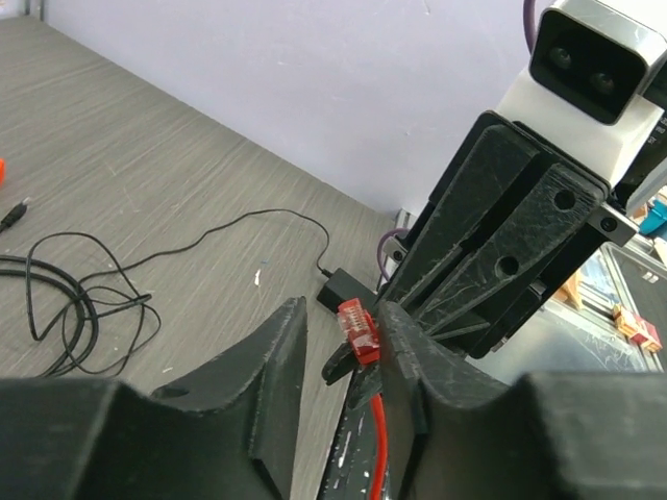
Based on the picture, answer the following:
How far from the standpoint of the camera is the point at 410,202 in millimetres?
811

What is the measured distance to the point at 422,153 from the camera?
0.753 m

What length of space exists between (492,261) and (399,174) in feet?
2.068

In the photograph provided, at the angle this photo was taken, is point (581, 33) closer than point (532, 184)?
Yes

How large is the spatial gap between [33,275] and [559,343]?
75.7cm

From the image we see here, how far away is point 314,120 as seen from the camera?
0.768m

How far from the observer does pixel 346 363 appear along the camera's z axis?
0.169 m

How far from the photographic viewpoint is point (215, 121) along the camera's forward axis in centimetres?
77.9

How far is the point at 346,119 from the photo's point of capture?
75.3cm

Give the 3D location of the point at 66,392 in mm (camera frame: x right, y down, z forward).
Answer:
(-20, 11, 34)

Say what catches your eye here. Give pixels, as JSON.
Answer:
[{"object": "red cable", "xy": [383, 439]}]

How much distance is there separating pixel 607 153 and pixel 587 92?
25mm

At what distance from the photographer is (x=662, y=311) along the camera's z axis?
3.341 metres

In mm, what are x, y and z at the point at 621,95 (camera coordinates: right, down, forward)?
(101, -54, 153)

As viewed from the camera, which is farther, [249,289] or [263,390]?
[249,289]

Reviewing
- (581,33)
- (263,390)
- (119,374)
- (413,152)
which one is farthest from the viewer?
(413,152)

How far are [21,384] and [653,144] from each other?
0.258 meters

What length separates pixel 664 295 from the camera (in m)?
3.611
